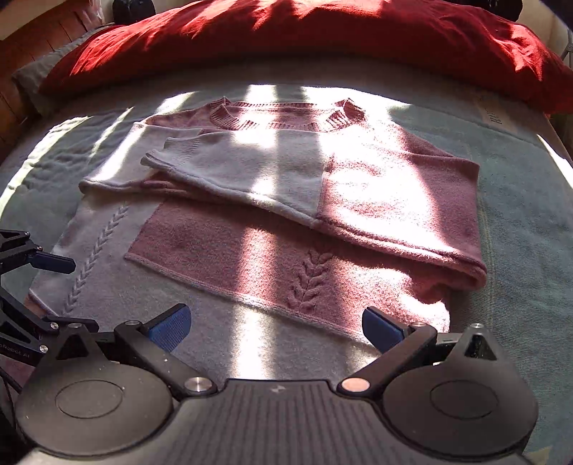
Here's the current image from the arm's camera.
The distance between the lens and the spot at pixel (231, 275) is 20.5 cm.
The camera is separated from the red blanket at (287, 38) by 41.1 cm.
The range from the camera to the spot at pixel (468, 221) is 20.1 cm.
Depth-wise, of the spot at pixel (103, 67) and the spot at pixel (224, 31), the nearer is the spot at pixel (224, 31).
